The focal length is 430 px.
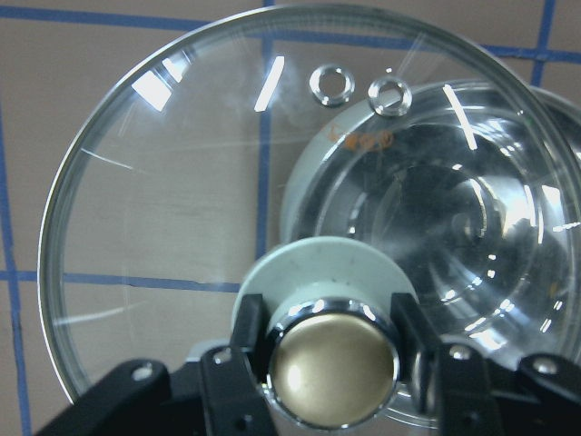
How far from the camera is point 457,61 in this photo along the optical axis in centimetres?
17.9

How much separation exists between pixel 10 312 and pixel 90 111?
0.215 m

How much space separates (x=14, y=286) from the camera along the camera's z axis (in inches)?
16.11

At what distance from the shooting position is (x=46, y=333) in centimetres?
18.6

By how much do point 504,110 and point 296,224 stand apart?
5.03 inches

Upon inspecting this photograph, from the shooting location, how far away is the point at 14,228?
397 millimetres

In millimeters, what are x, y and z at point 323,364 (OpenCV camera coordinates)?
(8, 44, 125)

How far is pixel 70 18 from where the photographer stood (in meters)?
0.360

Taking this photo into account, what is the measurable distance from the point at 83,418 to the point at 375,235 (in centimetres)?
23.5

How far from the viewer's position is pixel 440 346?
0.116 meters

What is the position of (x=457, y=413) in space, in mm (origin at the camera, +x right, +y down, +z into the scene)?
(30, 37, 80)

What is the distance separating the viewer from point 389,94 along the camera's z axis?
0.212 metres

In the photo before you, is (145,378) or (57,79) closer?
(145,378)

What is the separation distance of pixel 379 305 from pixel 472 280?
21.1 centimetres

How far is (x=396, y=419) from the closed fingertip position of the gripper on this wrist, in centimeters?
12.3

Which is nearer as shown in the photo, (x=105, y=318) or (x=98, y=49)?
(x=98, y=49)

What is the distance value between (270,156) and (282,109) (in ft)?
0.147

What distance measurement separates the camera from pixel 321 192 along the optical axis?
261mm

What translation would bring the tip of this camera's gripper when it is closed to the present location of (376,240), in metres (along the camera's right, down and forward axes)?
(0.044, -0.022, 0.141)

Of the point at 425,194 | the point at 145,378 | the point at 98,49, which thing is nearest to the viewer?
the point at 145,378

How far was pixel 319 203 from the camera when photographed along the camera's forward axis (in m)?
0.263

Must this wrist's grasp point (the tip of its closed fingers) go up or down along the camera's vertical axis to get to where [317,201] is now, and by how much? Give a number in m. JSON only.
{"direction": "up", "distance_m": 0.048}

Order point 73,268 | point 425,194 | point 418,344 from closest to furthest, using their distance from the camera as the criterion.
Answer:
point 418,344 < point 425,194 < point 73,268

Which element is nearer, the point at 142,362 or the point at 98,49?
the point at 142,362

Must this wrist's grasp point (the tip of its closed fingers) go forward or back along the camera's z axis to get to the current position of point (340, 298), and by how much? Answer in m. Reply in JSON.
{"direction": "back", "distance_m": 0.031}

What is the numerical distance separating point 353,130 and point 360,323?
142 mm

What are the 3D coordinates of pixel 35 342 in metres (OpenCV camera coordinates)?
(-0.262, 0.126, 0.422)
